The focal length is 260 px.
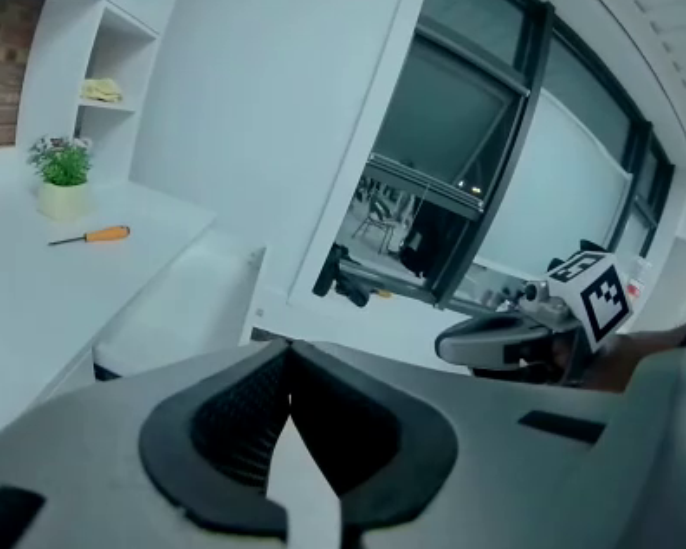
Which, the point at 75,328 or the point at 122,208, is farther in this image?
the point at 122,208

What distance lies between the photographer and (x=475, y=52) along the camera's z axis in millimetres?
1136

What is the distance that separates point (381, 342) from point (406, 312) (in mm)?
248

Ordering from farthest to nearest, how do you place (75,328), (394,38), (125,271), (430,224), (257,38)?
(430,224), (394,38), (257,38), (125,271), (75,328)

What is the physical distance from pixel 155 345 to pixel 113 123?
726 millimetres

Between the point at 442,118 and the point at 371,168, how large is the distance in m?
0.58

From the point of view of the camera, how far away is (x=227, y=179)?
97.7 centimetres

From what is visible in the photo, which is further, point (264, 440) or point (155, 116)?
point (155, 116)

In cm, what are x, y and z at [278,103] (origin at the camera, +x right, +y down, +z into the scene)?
(-24.2, -68.4, 87.5)

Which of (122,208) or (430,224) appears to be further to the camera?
(430,224)

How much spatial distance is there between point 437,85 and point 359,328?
146.0 centimetres

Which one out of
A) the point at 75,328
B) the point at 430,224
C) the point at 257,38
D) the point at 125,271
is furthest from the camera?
the point at 430,224

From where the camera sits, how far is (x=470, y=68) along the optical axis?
124.0cm

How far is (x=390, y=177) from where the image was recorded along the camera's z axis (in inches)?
53.97

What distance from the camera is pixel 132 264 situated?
39.4cm

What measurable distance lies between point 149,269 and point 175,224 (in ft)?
0.76

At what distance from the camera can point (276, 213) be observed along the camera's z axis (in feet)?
3.62

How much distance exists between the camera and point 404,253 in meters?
1.80

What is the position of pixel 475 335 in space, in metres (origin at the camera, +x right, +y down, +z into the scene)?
(0.128, 0.061, 0.255)

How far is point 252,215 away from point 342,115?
0.59m

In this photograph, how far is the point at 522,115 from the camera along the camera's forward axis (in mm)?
1335

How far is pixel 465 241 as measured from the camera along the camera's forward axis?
1707mm

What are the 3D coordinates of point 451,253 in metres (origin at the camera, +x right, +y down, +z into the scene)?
(0.745, -0.123, 1.803)
